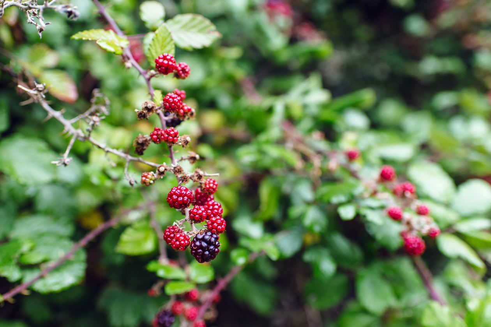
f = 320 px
Please compute the straight-line distance between the cluster of red berries at 408,217 and the berry stem at 224,283. (Unit: mm) Return JSON. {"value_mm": 128}
Along its longest axis, how long is the cluster of red berries at 408,217 in mm? Return JSON. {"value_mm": 61}
From where this photo was taken, how far away is the cluster of red berries at 408,217 in mm? Return JSON. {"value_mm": 207}
